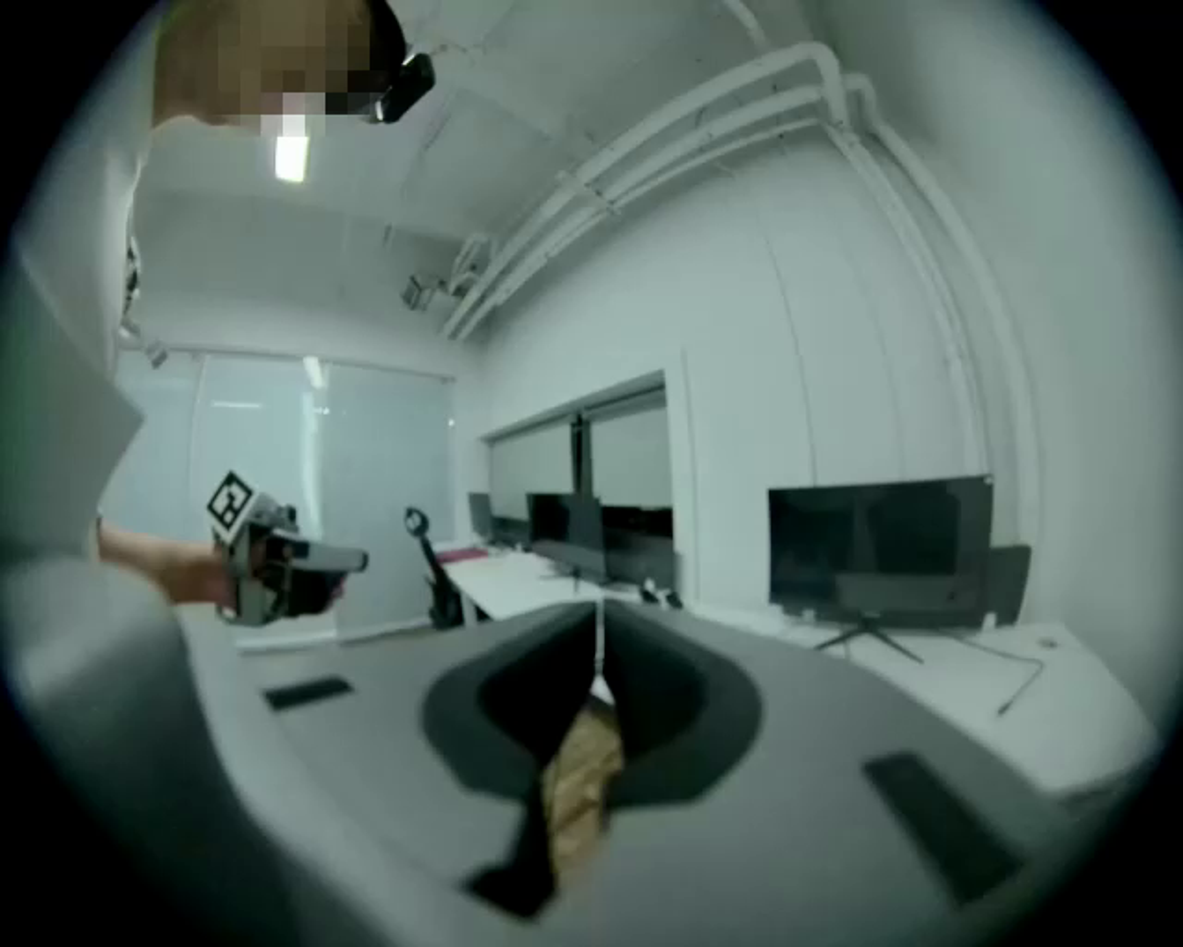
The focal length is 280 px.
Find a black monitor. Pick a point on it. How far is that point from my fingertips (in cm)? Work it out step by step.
Where the fingertips would meet: pixel (582, 597), depth ≈ 10.7 cm
Black monitor: pixel (564, 520), depth ≈ 130.3 cm
Ahead = object depth - fingertip depth = 130.3 - 10.7 = 119.6 cm
Right of the fingertips ≈ -15.9 cm
Down from the fingertips ≈ 20.6 cm
Distance = sqrt(ahead^2 + right^2 + down^2) = sqrt(119.6^2 + (-15.9)^2 + 20.6^2) = 122.4 cm
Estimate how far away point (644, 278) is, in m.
1.341
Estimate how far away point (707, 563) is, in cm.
109.0
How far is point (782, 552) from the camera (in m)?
0.709
